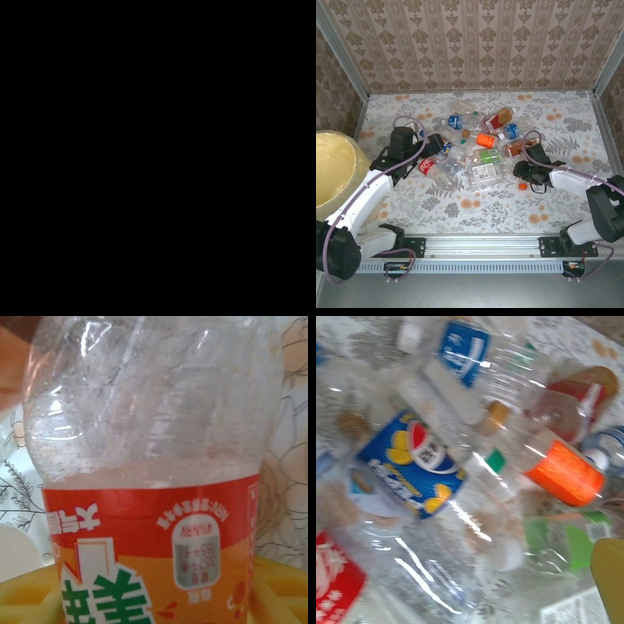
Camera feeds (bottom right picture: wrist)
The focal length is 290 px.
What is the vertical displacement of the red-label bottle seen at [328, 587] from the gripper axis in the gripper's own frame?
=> Should be 7.4 centimeters down.
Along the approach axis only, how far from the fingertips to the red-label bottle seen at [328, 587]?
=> 4.4 centimeters forward.
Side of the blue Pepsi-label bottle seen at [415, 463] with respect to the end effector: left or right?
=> Left, I think.
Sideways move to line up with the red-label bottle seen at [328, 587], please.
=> Roughly 7.0 centimeters to the left for the red-label bottle seen at [328, 587].
